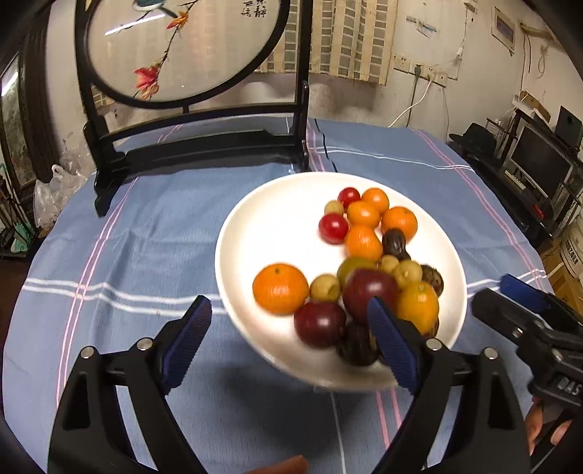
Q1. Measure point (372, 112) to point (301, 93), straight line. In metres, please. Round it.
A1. Around 0.85 m

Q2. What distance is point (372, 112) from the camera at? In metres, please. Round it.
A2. Around 0.90 m

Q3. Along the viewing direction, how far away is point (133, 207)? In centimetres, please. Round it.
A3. Around 27 cm

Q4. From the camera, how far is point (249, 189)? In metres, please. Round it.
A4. Around 0.31 m

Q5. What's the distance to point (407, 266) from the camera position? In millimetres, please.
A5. Around 157 mm

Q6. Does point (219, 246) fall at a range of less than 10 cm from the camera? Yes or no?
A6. No

